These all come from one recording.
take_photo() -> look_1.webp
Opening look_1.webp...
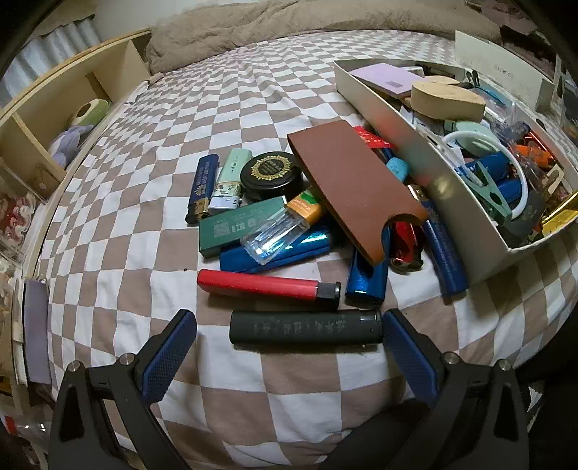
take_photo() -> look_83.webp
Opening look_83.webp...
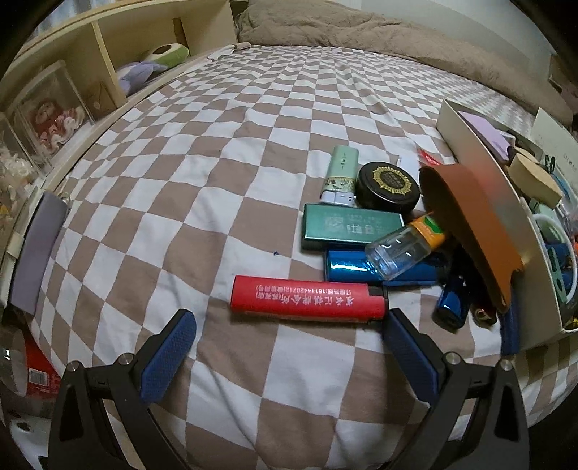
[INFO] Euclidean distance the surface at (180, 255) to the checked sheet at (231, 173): 79 mm.
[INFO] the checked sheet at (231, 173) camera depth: 167 mm.
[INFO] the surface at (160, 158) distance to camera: 190 mm.
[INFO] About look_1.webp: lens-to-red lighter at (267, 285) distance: 111 mm.
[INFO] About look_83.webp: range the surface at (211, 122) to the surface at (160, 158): 80 mm.
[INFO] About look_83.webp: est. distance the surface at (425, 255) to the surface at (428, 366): 66 mm.
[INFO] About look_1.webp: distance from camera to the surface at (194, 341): 116 mm.
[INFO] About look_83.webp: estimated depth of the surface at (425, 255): 107 mm.
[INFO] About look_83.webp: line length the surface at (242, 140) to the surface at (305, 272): 150 mm.
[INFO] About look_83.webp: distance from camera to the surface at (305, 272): 120 mm.
